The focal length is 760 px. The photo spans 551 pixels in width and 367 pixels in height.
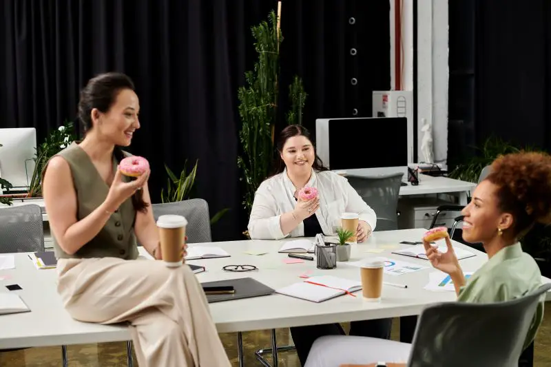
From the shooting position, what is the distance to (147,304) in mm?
2193

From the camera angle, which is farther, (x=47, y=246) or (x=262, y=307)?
(x=47, y=246)

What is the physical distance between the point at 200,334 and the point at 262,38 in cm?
357

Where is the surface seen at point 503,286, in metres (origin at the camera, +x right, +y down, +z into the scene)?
(0.63, 0.28, 2.09)

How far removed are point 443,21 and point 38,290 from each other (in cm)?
435

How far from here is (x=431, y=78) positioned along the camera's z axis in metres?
6.05

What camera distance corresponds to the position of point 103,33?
545 cm

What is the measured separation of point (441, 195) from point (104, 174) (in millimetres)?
3701

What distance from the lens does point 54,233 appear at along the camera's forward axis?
2.40 metres

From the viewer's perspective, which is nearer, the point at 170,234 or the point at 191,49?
the point at 170,234

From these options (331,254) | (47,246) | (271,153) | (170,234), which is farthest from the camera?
(271,153)

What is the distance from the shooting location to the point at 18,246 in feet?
11.3

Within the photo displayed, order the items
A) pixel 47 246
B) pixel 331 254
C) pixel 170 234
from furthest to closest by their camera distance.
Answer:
pixel 47 246 → pixel 331 254 → pixel 170 234

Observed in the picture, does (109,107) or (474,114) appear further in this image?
(474,114)

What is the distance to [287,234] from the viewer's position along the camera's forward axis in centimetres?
347

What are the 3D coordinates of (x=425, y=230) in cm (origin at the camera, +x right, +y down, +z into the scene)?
(73, 23, 369)

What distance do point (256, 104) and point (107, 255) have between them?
10.2 ft

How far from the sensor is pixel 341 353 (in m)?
2.53

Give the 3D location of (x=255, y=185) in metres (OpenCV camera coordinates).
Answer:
(-0.15, 0.01, 5.50)

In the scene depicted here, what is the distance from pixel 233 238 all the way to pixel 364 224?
2.53 m

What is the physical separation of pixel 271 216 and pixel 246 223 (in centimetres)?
226

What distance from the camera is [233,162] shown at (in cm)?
580

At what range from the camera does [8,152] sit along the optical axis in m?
4.51
